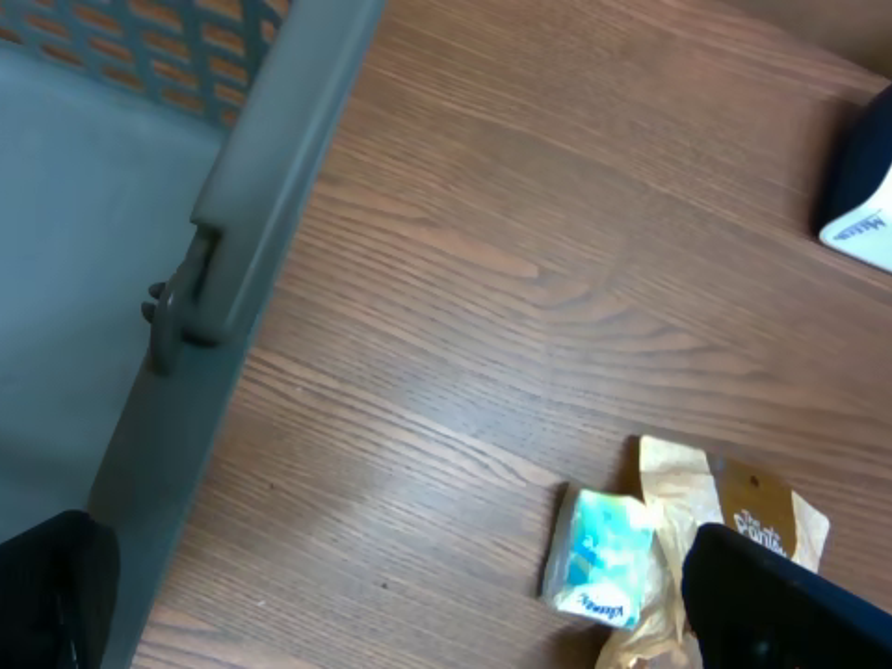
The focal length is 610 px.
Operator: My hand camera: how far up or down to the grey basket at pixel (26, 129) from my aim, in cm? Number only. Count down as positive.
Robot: -2.7
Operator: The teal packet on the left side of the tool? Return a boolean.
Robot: False
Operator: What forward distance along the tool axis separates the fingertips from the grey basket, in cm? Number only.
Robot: 29.5
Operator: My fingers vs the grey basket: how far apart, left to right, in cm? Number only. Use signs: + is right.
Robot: -21.4
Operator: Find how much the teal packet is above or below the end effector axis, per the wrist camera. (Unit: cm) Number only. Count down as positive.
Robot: 20.3
